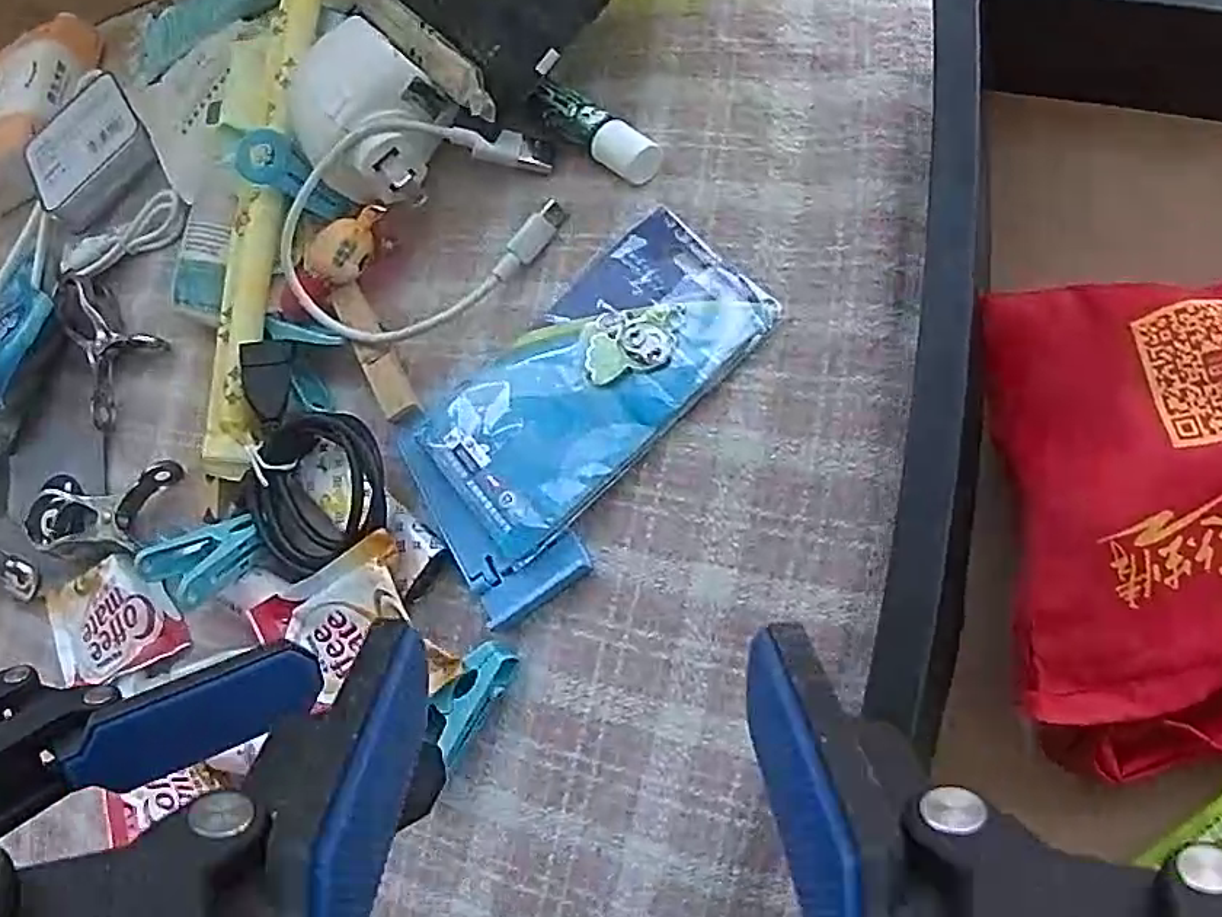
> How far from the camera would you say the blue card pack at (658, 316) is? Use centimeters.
26.5 cm
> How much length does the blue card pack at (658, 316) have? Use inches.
4.2 in
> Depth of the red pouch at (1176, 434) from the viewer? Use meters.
0.162 m
